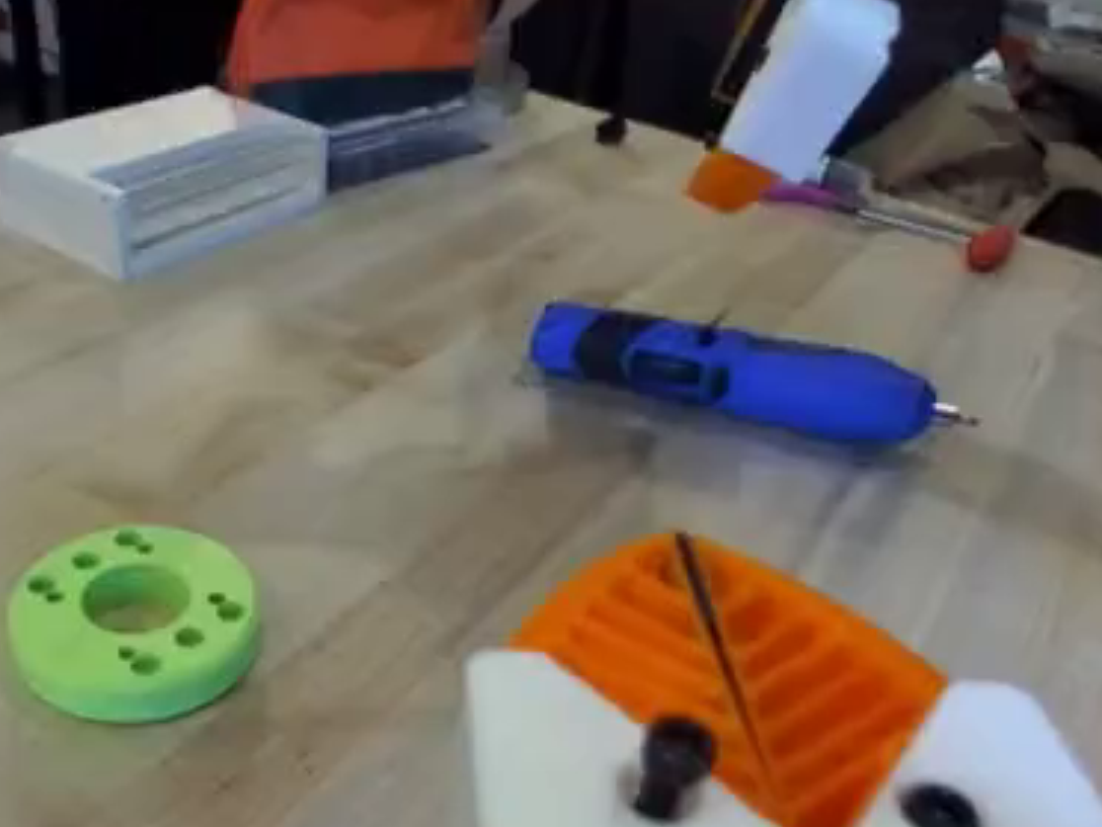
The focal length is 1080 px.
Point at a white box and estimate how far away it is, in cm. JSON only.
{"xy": [140, 182], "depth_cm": 62.4}
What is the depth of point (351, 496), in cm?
48.1
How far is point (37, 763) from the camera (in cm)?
34.9
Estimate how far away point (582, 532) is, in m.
0.478
